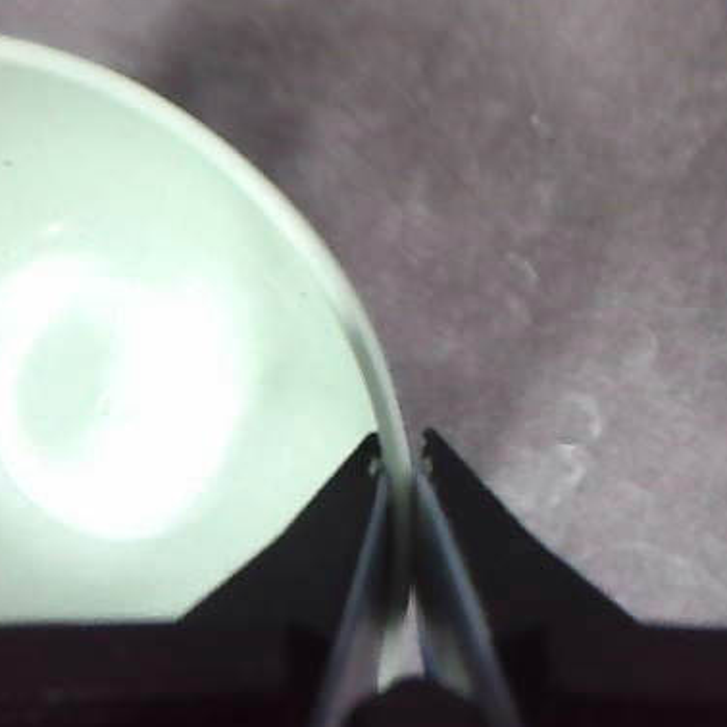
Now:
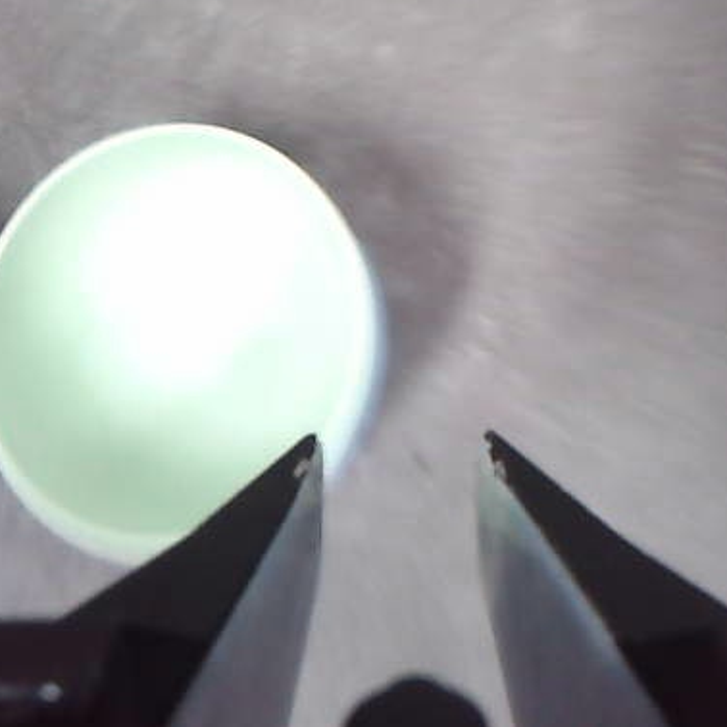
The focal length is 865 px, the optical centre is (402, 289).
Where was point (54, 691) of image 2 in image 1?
on the gripper
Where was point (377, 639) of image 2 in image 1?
out of view
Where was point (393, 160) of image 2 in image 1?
[427, 150]
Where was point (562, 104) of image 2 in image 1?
[701, 47]
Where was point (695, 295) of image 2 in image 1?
out of view
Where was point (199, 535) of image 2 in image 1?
on the gripper
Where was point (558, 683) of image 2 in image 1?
on the gripper
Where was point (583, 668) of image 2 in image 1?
on the gripper
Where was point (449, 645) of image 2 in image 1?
out of view
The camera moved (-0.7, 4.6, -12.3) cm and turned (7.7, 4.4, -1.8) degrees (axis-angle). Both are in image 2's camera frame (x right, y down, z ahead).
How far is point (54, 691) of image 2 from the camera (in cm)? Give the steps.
Same point in image 1: it moves with the camera, so can't triangulate
Estimated depth ≈ 5.3 cm
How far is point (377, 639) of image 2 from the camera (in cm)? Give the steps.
Same point in image 1: out of view, so can't triangulate
Estimated depth ≈ 32.1 cm
